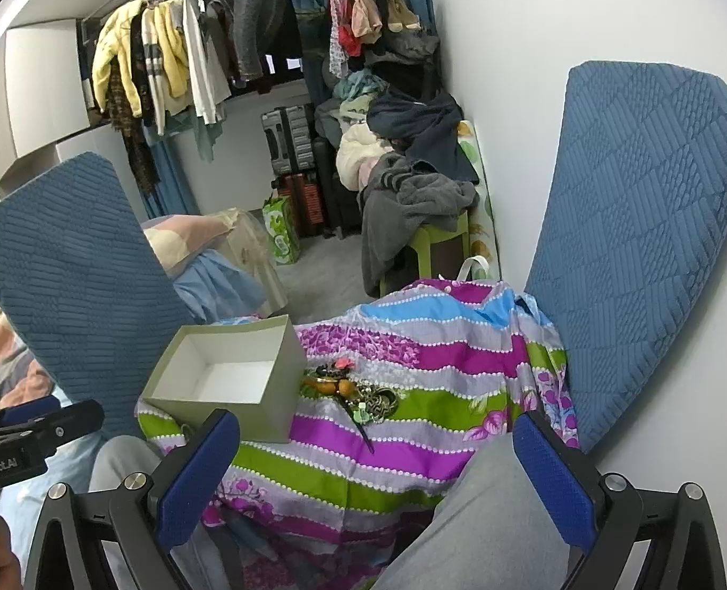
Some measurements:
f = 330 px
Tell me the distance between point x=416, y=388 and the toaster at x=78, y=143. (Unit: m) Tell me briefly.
I can't find the toaster in this picture.
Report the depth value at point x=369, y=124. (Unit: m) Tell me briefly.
It's roughly 1.253 metres from the lens.
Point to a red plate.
I don't see the red plate anywhere in the frame.
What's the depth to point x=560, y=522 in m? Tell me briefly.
Around 0.063 metres.
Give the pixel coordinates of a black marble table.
This photo doesn't show any black marble table.
